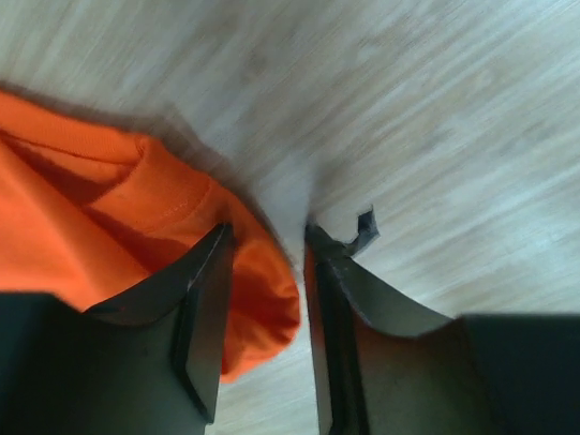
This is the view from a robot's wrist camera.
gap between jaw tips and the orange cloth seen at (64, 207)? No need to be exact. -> 3 inches
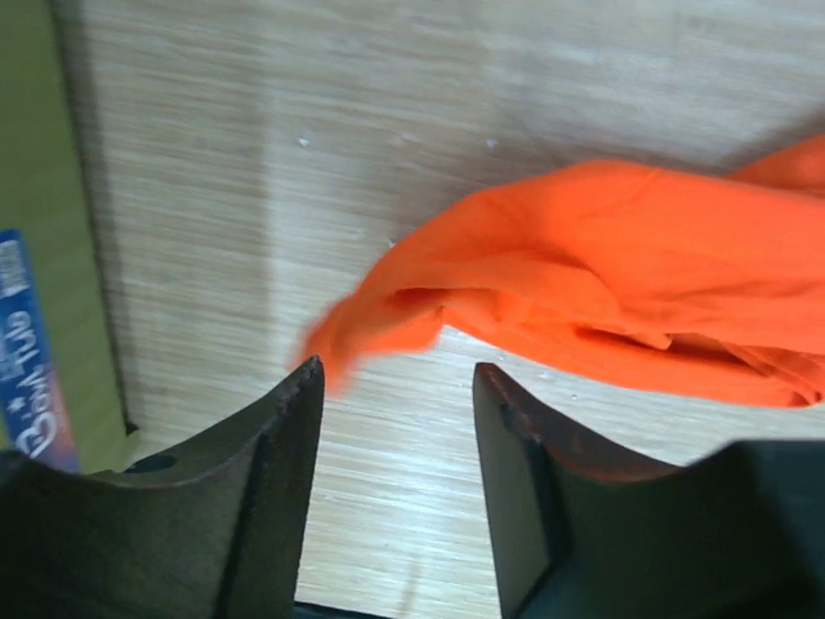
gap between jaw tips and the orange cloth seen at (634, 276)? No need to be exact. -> 5 inches
